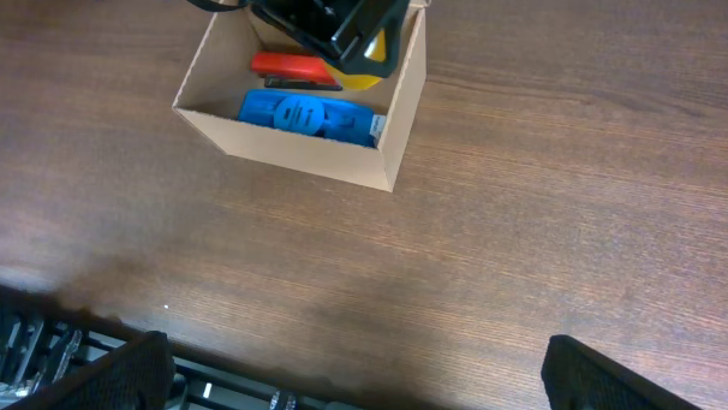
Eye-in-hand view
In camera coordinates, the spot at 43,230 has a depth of 17.5 inches.
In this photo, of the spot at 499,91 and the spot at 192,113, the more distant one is the spot at 499,91.
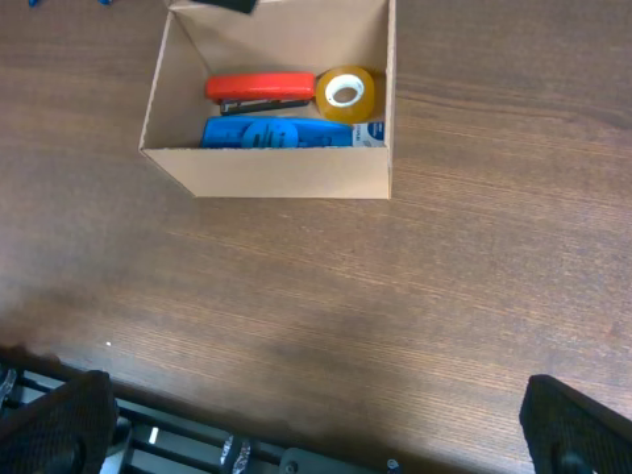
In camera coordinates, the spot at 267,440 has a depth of 13.9 inches.
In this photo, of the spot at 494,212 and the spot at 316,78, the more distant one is the spot at 316,78.
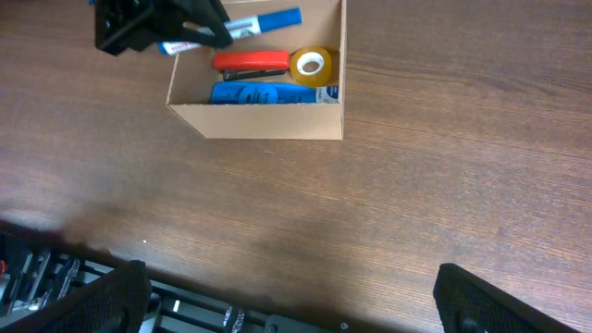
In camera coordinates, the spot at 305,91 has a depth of 15.6 inches.
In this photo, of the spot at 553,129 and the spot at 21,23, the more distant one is the spot at 21,23.
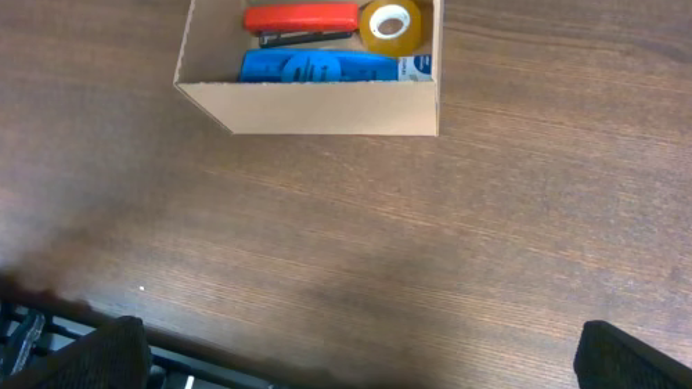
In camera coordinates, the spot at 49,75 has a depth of 19.3 inches.
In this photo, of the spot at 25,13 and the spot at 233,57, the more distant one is the spot at 25,13.
